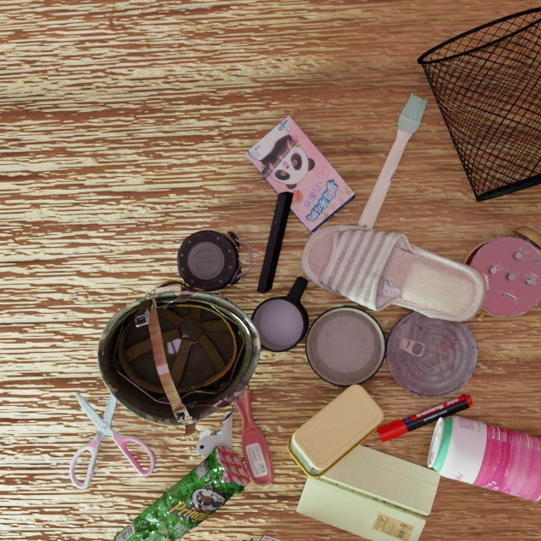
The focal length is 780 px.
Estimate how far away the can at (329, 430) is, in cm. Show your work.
Edge pixels: (296, 462), (373, 399)
True size ≈ 14.1 cm
Size in the image = √((373 - 296)² + (462 - 399)²) = 99 px
Distance = focal length × true size / size in the image = 780 × 14.1 / 99 = 111.1 cm
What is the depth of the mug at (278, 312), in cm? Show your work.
Edge pixels: (296, 278), (296, 344)
True size ≈ 9.7 cm
Size in the image = 344 - 278 = 66 px
Distance = focal length × true size / size in the image = 780 × 9.7 / 66 = 114.6 cm
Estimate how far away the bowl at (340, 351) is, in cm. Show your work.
Edge pixels: (344, 306), (344, 387)
True size ≈ 11.8 cm
Size in the image = 387 - 306 = 81 px
Distance = focal length × true size / size in the image = 780 × 11.8 / 81 = 113.6 cm
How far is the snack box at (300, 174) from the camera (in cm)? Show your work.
Edge pixels: (265, 135), (333, 215)
True size ≈ 15.5 cm
Size in the image = √((333 - 265)² + (215 - 135)²) = 105 px
Distance = focal length × true size / size in the image = 780 × 15.5 / 105 = 115.1 cm
